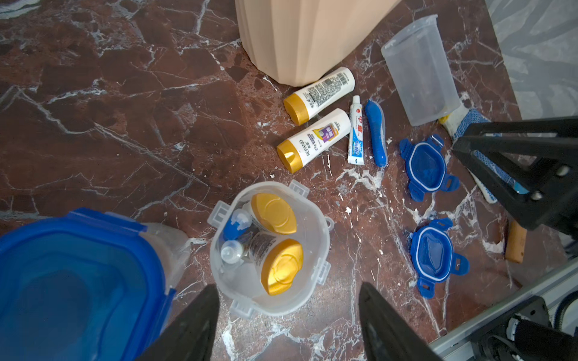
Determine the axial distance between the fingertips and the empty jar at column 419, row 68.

Looks like 30.0 cm.

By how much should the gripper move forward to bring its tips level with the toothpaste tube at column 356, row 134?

Estimated 25.4 cm.

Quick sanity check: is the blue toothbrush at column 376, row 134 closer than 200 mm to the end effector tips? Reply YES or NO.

NO

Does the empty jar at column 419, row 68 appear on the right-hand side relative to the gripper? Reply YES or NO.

YES

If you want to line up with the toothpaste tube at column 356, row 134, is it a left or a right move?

Right for the toothpaste tube at column 356, row 134.

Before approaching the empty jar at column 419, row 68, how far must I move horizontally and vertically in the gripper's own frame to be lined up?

It's 21.1 cm to the right and 9.1 cm up in the gripper's frame.

